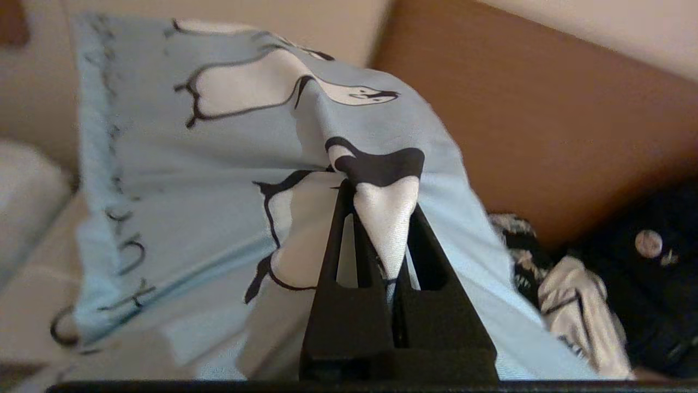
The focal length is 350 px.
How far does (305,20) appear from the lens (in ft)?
1.91

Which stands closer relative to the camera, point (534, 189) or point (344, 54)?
point (344, 54)

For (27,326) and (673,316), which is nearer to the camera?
(27,326)

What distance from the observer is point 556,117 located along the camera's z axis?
2.214ft

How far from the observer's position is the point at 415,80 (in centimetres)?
62.5

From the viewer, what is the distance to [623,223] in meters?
0.82

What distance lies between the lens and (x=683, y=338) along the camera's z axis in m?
0.71

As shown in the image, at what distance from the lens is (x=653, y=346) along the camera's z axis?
737 mm

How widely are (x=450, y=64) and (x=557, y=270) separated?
555 millimetres

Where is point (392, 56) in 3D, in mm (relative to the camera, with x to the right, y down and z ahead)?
(78, -244, 602)

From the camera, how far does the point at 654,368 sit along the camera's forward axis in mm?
769

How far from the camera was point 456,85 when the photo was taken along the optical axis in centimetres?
63.3

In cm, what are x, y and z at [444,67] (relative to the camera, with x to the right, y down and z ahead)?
(17.0, -22.8, 61.0)

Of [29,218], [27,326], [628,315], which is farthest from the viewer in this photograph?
[628,315]

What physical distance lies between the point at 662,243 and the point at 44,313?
3.801ft

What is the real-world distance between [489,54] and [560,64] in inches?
5.31

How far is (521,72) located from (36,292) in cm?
87.8

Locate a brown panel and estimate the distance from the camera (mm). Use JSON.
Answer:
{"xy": [545, 119], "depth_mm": 678}

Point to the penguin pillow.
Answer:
(229, 164)
